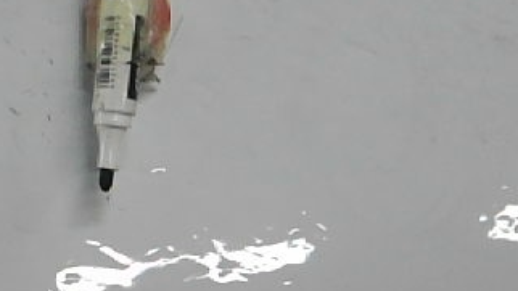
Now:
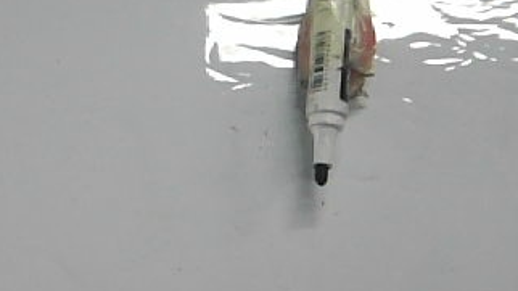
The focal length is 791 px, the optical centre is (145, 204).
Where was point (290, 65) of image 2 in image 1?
[77, 36]
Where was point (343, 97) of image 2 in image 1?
[131, 94]
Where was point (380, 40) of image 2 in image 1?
[175, 12]
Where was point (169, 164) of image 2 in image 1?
out of view
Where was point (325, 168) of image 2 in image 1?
[110, 172]
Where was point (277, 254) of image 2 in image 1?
[58, 255]
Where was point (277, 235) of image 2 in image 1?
[58, 234]
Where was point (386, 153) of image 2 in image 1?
[175, 144]
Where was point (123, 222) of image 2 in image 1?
out of view
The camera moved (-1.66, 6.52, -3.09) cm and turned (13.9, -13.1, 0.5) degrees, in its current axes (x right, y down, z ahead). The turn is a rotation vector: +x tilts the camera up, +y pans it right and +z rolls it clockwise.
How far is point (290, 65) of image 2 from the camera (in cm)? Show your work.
Match in image 1: (77, 36)
Lens distortion: small
Without the rotation = (77, 36) rotated by (-13.9, 13.1, -0.5) degrees = (259, 231)
Disparity in y = 231 - 65 = 166 px
Pixels from centre = 231 - 204 = 27 px
Depth = (focal length × move down - pixels from centre × move ahead) / disparity = (791 × 6.52 - 27 × (-3.09)) / 166 = (5157.32 - (-83.43)) / 166 = 5240.75 / 166 = 31.6 cm
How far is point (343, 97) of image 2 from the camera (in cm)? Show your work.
Match in image 1: (131, 94)
Lens distortion: small
Without the rotation = (131, 94) rotated by (-13.9, 13.1, -0.5) degrees = (315, 287)
Disparity in y = 287 - 97 = 190 px
Pixels from centre = 287 - 204 = 83 px
Depth = (focal length × move down - pixels from centre × move ahead) / disparity = (791 × 6.52 - 83 × (-3.09)) / 190 = (5157.32 - (-256.47)) / 190 = 5413.79 / 190 = 28.5 cm
